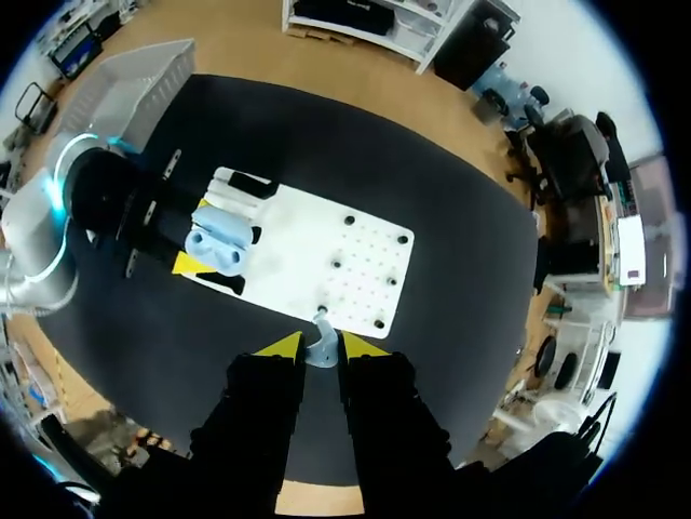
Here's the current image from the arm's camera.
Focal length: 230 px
<question>Range to the spot at pixel 519,304? Don't use digits.</question>
<answer>Three hundred fifty-seven millimetres</answer>
<question>depth from camera for the spot at pixel 266,289
Don't use digits.</question>
<answer>Two hundred seventy-nine millimetres</answer>
<question>What depth does the camera see the spot at pixel 516,290 at? Don't use digits.</question>
<answer>Three hundred fifty-seven millimetres</answer>
